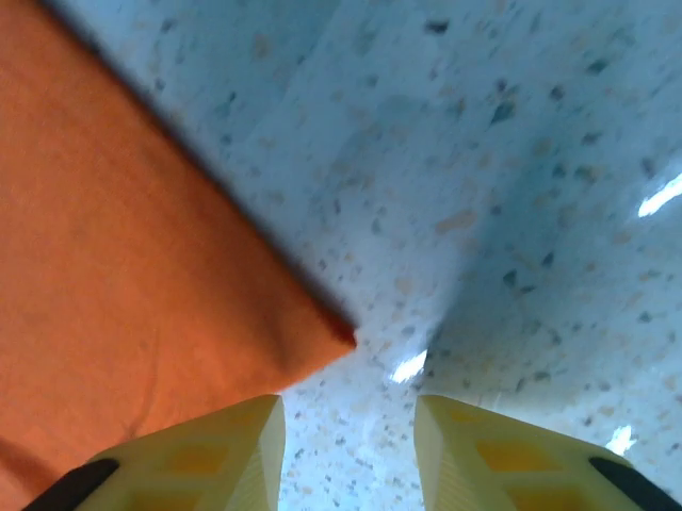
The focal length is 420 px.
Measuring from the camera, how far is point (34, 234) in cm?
11.2

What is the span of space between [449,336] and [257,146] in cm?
5.4

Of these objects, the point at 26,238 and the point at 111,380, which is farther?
the point at 111,380

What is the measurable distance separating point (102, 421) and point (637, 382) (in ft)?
0.56

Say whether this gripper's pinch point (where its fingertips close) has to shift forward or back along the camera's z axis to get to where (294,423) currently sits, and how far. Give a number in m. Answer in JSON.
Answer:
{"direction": "forward", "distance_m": 0.026}

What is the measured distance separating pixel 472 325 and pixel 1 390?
0.631ft

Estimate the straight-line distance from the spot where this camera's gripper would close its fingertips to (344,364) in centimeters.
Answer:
1.2

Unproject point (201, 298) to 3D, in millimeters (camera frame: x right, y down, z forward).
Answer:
(-35, 10, 103)

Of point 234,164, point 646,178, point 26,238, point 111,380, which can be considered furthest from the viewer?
point 111,380

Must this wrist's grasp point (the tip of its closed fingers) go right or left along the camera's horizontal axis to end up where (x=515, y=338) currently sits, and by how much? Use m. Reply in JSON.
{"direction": "right", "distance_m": 0.032}

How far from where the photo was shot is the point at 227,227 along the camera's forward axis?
90 millimetres

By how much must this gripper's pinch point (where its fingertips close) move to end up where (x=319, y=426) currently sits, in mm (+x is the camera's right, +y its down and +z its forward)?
(-8, 12, 24)

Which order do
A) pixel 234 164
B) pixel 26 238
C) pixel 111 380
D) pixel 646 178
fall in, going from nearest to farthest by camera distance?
pixel 646 178 → pixel 234 164 → pixel 26 238 → pixel 111 380

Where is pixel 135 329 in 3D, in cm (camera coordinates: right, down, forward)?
(-5.9, 2.0, 11.8)

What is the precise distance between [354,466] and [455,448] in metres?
0.07

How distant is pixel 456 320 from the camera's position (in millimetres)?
84

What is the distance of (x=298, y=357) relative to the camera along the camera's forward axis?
0.338 ft

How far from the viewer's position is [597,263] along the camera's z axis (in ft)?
0.23

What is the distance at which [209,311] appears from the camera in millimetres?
104

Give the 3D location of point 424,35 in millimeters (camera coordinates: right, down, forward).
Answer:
(12, -33, 60)

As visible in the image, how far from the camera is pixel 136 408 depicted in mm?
142

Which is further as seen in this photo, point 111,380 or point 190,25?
point 111,380

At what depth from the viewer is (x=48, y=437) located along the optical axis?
7.15 inches

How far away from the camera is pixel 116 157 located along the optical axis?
8.9cm

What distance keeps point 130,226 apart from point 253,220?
1.31 inches

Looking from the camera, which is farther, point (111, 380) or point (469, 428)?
point (111, 380)
